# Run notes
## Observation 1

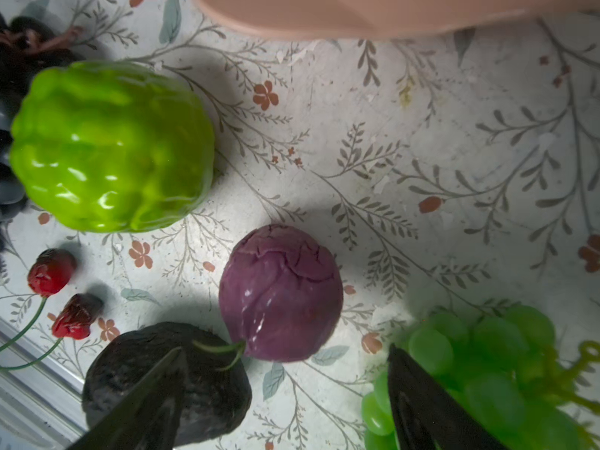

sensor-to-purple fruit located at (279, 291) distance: 10.0 cm.
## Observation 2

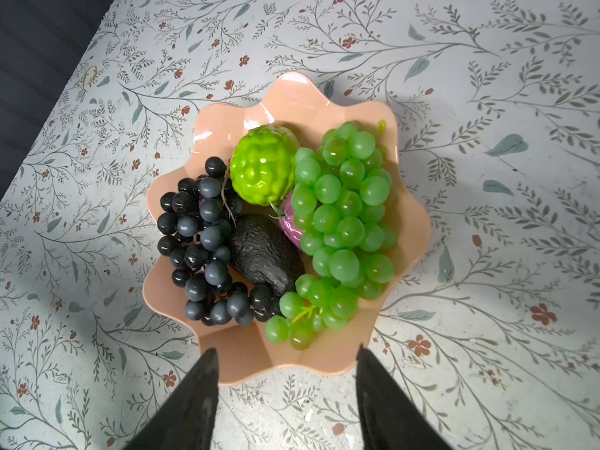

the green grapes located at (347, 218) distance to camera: 16.7 cm.
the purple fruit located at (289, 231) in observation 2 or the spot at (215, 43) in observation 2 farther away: The spot at (215, 43) in observation 2.
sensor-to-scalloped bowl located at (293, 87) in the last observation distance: 23.9 cm.
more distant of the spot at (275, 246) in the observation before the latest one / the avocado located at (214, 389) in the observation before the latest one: The avocado located at (214, 389) in the observation before the latest one.
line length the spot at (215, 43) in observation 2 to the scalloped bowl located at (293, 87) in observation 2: 23.4 cm.
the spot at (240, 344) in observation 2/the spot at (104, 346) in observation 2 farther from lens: The spot at (104, 346) in observation 2.
